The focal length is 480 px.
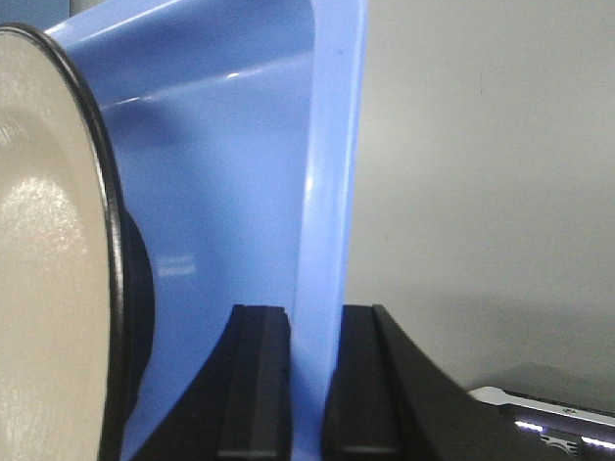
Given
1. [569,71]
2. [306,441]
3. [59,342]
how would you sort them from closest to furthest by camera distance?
[306,441], [59,342], [569,71]

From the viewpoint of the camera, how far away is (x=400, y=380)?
9.1 centimetres

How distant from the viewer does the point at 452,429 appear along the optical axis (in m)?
0.075

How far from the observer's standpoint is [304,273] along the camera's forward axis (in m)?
0.140

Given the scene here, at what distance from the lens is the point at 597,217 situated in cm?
100.5

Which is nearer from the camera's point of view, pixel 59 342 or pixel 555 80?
pixel 59 342

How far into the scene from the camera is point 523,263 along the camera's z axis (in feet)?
3.522

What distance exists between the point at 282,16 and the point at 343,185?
0.273 ft

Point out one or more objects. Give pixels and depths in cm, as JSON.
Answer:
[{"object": "disk", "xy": [45, 269], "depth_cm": 20.7}]

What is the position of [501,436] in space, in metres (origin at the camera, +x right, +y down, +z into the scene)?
(0.028, 0.030, 0.073)

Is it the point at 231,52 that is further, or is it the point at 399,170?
the point at 399,170

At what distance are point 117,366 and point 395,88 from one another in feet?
3.837

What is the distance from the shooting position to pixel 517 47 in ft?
3.511

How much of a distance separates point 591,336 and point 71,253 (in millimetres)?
1084

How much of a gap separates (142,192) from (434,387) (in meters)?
0.195

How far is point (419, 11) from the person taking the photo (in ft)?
3.854

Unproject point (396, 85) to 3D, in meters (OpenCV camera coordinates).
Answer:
(0.219, -0.359, 1.194)

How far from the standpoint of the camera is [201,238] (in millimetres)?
230
